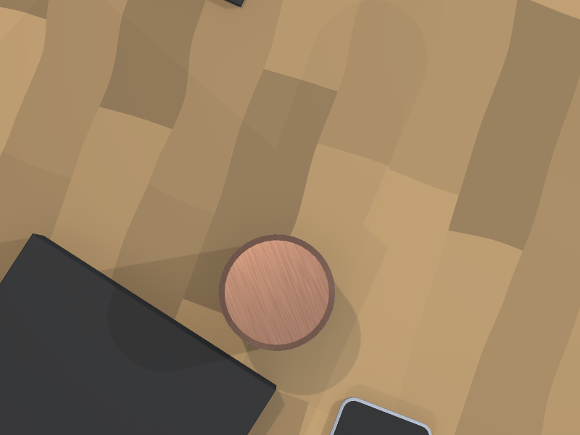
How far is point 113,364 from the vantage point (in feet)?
2.75

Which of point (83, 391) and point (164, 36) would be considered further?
point (164, 36)

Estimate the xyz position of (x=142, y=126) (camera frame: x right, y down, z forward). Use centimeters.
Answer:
(-10.7, -6.6, 88.6)

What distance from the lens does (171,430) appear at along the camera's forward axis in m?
0.83

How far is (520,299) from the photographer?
0.88 m

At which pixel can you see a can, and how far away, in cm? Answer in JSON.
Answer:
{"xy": [276, 292], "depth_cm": 77.0}

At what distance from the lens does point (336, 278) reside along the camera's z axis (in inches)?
34.64

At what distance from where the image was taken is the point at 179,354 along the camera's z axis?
837 millimetres

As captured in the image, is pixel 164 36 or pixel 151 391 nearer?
pixel 151 391

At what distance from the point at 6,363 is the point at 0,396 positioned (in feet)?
0.07

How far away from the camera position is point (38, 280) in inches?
33.07

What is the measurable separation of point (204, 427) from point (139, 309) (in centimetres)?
9.2

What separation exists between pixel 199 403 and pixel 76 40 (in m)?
0.28

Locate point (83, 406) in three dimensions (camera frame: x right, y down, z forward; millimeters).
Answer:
(-142, 129, 835)

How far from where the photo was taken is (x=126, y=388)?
83.6 cm

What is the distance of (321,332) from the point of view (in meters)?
0.88

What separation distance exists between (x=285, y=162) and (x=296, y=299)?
0.483 feet
